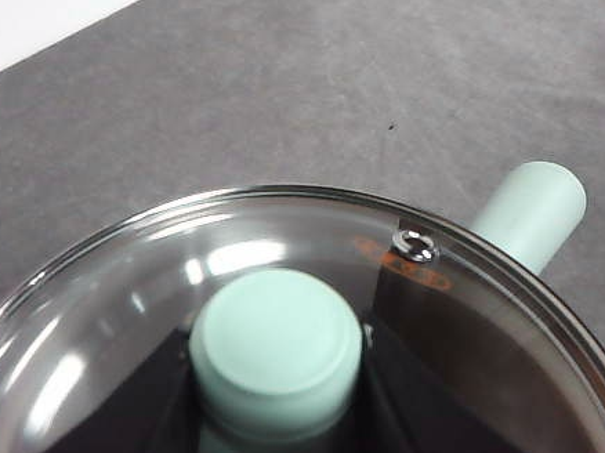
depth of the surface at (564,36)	55 centimetres.
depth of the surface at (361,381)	10 centimetres.
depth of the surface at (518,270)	18 centimetres.
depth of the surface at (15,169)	41 centimetres.
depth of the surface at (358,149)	44 centimetres.
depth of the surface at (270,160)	43 centimetres.
